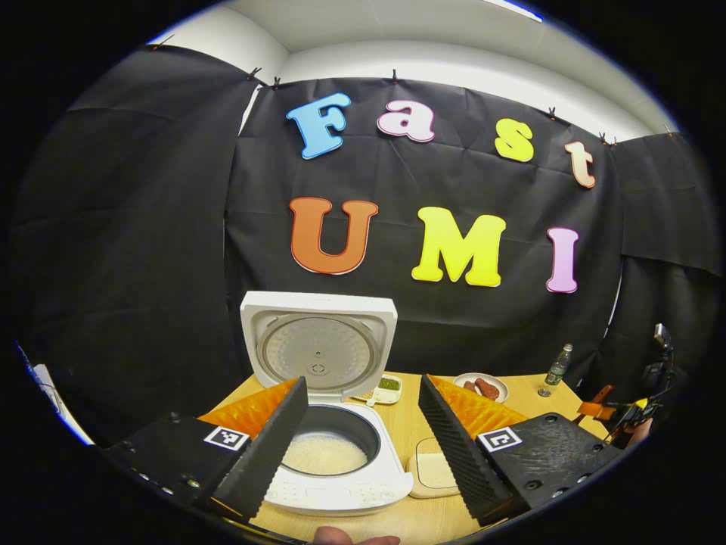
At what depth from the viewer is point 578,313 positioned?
0.661 metres

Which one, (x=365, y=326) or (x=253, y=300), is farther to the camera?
(x=365, y=326)

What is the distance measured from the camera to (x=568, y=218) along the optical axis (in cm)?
64.0

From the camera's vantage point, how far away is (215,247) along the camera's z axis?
76.0 centimetres

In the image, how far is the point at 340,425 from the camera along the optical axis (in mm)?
391

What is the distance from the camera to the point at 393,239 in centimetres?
81.7

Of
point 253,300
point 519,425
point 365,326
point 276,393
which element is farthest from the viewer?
point 365,326

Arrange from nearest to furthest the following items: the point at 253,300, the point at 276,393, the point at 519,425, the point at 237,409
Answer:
the point at 519,425 → the point at 237,409 → the point at 276,393 → the point at 253,300

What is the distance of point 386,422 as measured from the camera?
0.490 metres

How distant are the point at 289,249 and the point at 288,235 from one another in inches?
2.34

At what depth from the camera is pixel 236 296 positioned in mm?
866

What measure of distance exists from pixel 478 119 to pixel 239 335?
4.571 ft

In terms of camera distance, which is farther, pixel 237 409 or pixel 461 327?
pixel 461 327

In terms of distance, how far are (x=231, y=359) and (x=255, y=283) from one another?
392 millimetres

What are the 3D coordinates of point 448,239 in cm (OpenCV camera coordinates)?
(29.2, -13.0, 79.0)

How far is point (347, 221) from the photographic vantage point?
0.825 meters

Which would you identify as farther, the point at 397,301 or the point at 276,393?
the point at 397,301

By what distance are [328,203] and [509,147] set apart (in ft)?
2.426

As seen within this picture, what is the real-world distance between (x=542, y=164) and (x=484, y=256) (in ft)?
1.643

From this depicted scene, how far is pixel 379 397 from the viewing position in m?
0.590

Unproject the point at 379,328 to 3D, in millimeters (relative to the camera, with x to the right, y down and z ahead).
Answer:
(24, 95, 350)

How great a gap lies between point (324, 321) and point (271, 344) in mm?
102

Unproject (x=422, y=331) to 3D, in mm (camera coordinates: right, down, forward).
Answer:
(211, 238, 823)
